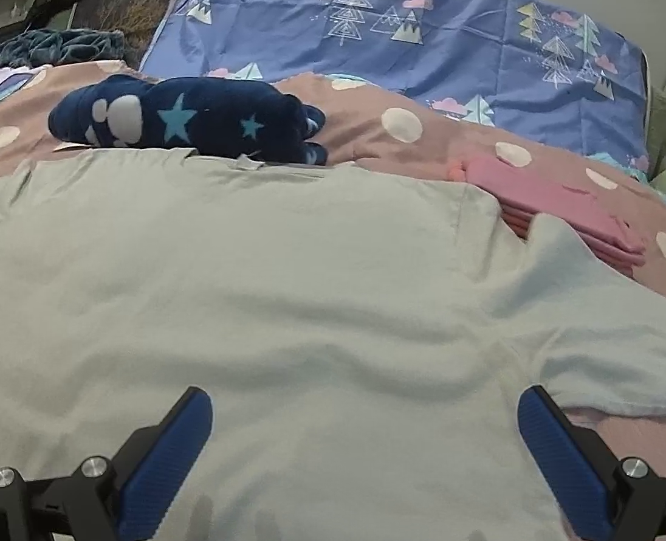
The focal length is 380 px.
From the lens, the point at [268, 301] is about 21.1 cm away.
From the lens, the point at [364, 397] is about 17.0 cm away.
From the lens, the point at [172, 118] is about 37.2 cm away.
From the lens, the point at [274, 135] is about 36.7 cm away.
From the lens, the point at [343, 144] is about 55.3 cm away.
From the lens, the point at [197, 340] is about 18.5 cm away.
